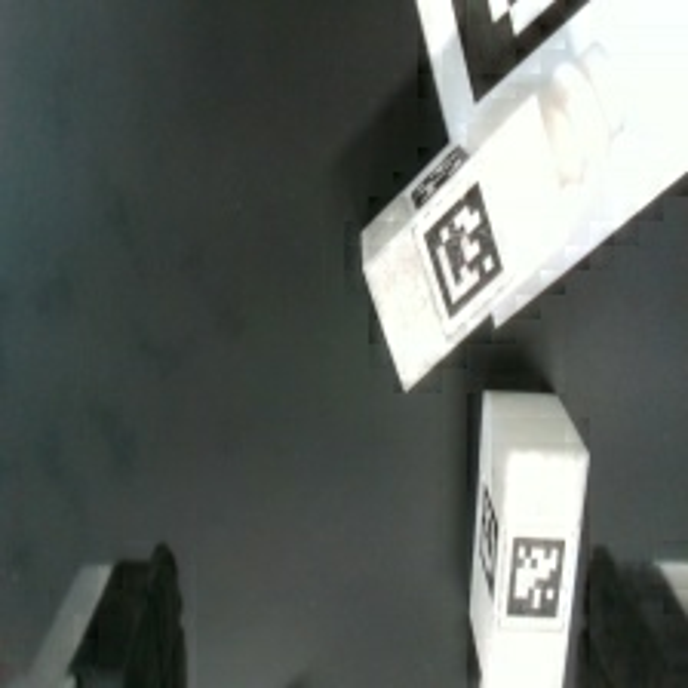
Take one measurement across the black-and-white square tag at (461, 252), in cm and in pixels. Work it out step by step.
True size: about 2.3 cm
Edges: (427, 263), (495, 243)
Apparent size = sqrt((495 - 427)^2 + (263 - 243)^2) = 71 px
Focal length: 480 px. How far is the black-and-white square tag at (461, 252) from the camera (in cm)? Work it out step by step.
Depth = focal length * true size / apparent size = 480 * 2.3 / 71 = 15.5 cm
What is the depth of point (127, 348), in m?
0.20
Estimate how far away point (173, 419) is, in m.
0.21
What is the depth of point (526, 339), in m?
0.20
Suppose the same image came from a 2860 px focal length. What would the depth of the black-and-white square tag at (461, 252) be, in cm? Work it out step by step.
Depth = focal length * true size / apparent size = 2860 * 2.3 / 71 = 92.6 cm
